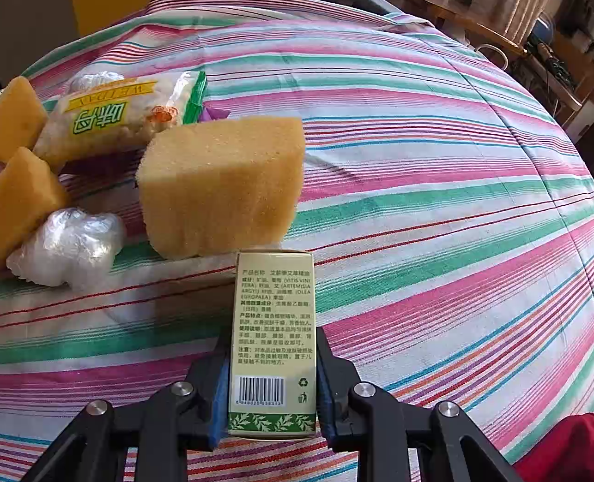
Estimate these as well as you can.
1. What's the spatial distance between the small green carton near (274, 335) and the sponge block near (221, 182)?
Somewhere around 5.8 centimeters.
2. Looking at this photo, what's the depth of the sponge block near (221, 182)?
It's roughly 10.1 centimeters from the lens.
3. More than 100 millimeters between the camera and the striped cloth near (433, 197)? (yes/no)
Yes
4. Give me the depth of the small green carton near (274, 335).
Approximately 9.4 centimeters.
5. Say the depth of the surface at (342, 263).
I'd say 14.5 centimeters.
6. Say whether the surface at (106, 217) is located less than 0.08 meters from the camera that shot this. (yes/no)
No
